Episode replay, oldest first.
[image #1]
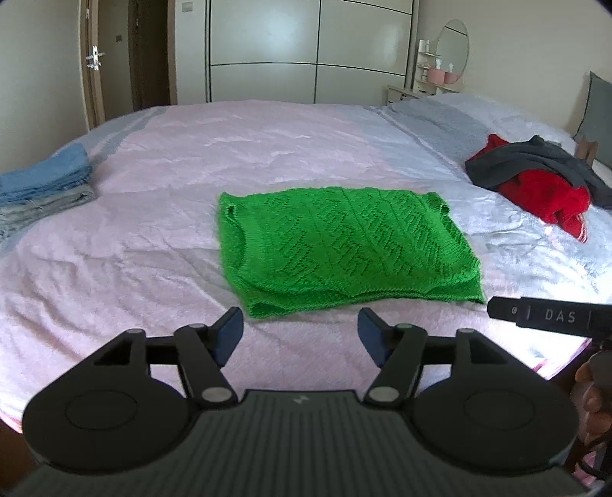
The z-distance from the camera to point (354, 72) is 192.8 cm.
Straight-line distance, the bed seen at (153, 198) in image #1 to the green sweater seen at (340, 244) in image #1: 36.5 cm.
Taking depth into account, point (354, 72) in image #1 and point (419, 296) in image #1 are 220.9 cm apart.
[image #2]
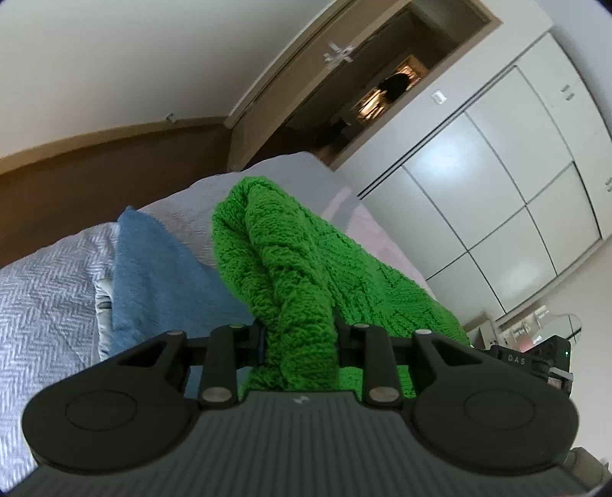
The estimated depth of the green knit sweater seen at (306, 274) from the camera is 11.5 cm.
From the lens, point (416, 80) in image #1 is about 183.1 cm away.
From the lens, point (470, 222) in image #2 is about 175.4 cm away.
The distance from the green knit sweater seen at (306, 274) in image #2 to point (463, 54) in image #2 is 200.4 cm.
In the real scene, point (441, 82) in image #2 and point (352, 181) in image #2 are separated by 94.2 cm, point to point.
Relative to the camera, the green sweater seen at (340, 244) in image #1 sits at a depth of 35.8 cm.
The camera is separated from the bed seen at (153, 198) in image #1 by 47.3 cm.
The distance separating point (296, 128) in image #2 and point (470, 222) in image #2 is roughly 299.2 cm.
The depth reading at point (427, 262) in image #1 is 34.8 cm.
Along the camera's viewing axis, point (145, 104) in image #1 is 239.7 cm out.
